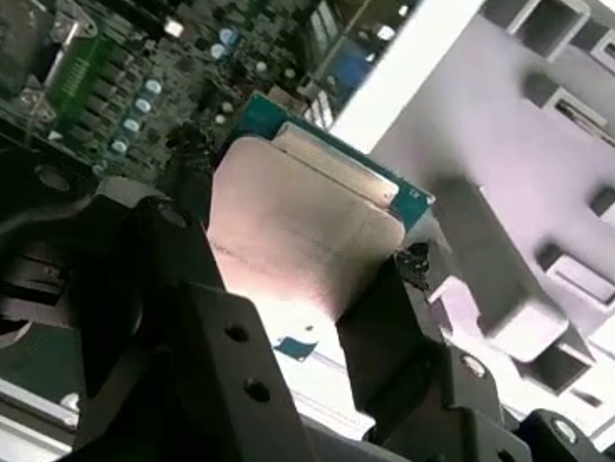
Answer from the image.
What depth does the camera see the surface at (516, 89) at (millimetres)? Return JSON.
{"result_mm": 399}
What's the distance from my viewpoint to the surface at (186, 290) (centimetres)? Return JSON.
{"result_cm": 8.8}
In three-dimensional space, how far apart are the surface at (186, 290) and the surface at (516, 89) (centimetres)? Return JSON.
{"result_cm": 35.1}
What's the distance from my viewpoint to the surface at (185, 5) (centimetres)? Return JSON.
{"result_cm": 34.2}
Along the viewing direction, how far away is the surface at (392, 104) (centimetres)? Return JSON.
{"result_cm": 22.8}
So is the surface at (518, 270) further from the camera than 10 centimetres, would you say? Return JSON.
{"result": true}
